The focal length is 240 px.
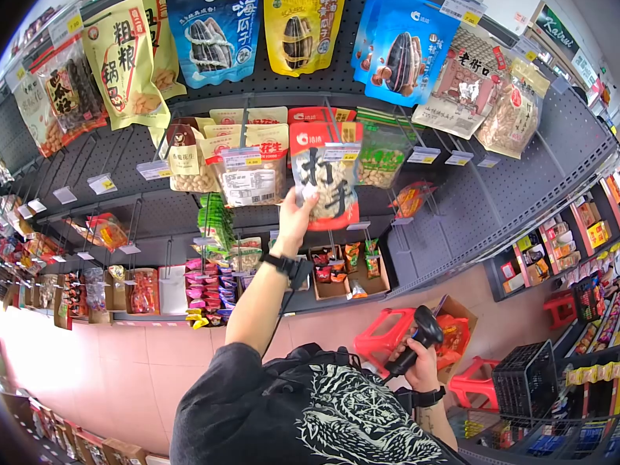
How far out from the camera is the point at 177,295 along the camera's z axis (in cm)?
118.9

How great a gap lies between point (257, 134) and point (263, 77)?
14.3cm

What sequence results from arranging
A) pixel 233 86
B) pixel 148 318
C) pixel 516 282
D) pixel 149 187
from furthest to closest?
pixel 516 282, pixel 148 318, pixel 149 187, pixel 233 86

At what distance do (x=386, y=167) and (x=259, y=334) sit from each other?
51.6cm

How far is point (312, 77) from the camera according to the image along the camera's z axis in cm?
45.3

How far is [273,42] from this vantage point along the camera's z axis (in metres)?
0.299

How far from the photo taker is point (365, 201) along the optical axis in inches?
38.18

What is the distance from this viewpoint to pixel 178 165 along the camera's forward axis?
1.617ft

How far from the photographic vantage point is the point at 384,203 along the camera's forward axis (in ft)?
3.251

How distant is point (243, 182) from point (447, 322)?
36.71 inches

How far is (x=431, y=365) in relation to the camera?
39.0cm

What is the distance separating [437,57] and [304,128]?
11.56 inches

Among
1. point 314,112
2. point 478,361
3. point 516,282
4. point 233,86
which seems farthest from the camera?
point 516,282

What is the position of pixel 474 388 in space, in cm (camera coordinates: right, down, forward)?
(108.9, 108.5, 109.8)

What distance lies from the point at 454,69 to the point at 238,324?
62.9cm

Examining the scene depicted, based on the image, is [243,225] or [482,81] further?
[243,225]

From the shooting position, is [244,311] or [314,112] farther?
[314,112]

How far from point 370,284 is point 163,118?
4.587 feet

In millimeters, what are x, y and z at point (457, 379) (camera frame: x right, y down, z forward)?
(1082, 1128, 1322)

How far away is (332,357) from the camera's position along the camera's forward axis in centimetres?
55.3

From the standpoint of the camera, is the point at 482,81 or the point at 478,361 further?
the point at 478,361

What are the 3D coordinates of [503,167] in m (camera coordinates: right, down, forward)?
(0.628, -0.212, 0.585)

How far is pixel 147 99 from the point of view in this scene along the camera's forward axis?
0.928ft
